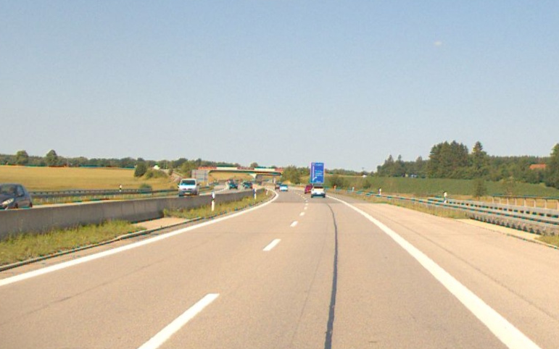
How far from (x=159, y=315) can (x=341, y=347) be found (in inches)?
146

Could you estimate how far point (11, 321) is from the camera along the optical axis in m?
13.8

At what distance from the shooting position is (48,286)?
729 inches

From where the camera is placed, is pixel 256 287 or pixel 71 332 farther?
pixel 256 287

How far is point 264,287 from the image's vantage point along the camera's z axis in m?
18.0

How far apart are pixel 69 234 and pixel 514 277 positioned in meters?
15.2

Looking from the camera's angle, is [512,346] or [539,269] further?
[539,269]

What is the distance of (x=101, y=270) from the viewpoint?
2207cm

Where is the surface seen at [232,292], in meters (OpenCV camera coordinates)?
(-0.69, 1.65, 17.32)

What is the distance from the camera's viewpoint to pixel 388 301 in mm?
15715

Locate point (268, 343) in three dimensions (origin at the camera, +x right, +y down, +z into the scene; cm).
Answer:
(-10, 159, 1158)

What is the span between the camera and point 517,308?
14767mm

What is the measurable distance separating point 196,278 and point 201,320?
242 inches

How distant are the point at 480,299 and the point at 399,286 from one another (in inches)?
84.4

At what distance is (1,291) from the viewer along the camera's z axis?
17.6 meters

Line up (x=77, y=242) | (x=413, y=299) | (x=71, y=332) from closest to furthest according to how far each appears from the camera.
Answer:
(x=71, y=332) → (x=413, y=299) → (x=77, y=242)

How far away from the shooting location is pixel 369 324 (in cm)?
1302

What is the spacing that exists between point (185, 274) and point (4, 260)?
4600mm

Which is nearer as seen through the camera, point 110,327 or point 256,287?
point 110,327

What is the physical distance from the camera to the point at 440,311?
1438 cm

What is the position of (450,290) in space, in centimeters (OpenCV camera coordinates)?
(256, 166, 1733)

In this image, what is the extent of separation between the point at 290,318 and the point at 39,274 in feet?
28.1

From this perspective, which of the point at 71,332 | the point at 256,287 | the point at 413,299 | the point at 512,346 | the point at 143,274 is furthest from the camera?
the point at 143,274
